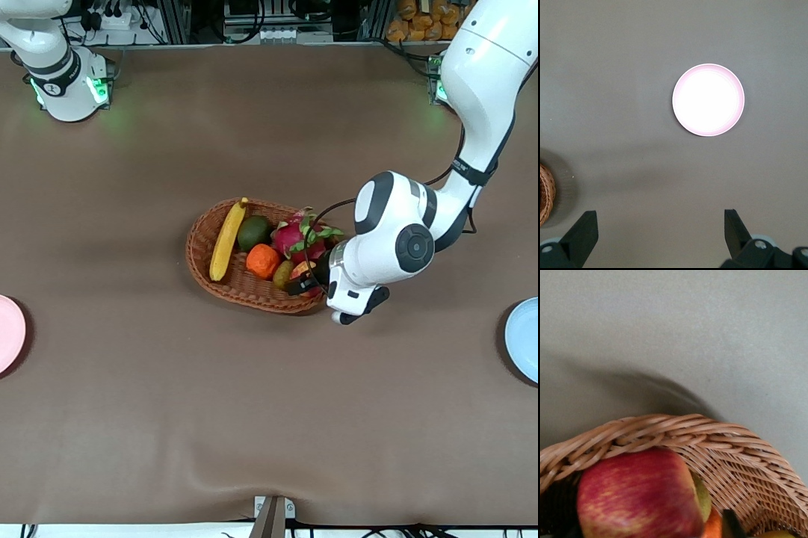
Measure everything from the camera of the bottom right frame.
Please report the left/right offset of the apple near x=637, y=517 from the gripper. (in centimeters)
Left 0.6 centimeters

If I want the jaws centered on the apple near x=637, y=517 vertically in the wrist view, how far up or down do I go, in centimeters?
Up 2.5 centimeters

